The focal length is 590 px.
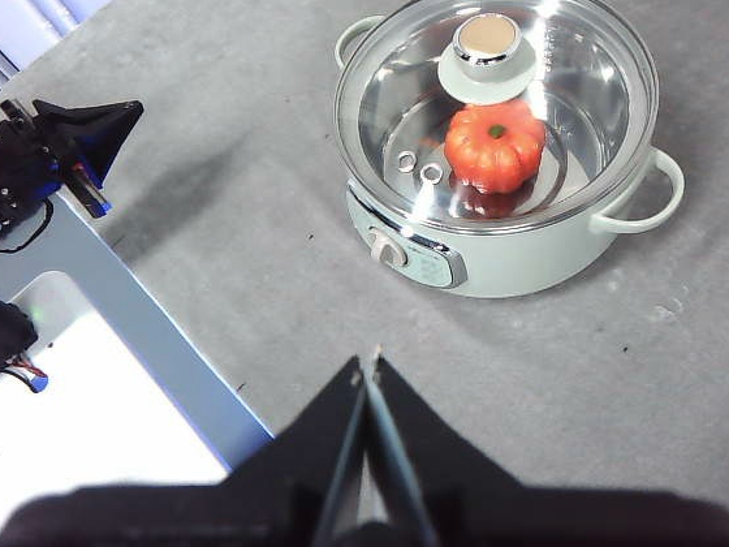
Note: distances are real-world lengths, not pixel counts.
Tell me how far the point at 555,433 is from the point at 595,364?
0.066 metres

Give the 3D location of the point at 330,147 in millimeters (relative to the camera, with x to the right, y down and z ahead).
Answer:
(-37, -134, 622)

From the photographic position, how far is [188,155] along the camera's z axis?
0.652 m

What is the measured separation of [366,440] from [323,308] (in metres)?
0.431

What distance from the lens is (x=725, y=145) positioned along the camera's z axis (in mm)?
537

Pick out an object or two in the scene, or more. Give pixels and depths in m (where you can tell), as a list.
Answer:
- pot (512, 266): 0.434 m
- glass lid (564, 89)
- table (264, 142): 0.641 m

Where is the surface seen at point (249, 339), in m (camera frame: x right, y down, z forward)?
(-0.107, 0.061, 0.547)

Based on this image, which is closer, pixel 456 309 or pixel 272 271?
pixel 456 309

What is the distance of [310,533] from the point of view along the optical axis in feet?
0.220

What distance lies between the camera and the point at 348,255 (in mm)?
564

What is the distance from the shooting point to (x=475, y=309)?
1.701 ft

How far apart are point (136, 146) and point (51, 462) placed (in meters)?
0.345

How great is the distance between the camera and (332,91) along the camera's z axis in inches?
25.72

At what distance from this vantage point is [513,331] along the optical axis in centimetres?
50.5

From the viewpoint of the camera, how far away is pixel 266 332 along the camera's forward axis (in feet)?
1.796

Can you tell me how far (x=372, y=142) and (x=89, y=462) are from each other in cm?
37.5

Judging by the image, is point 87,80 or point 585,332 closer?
point 585,332
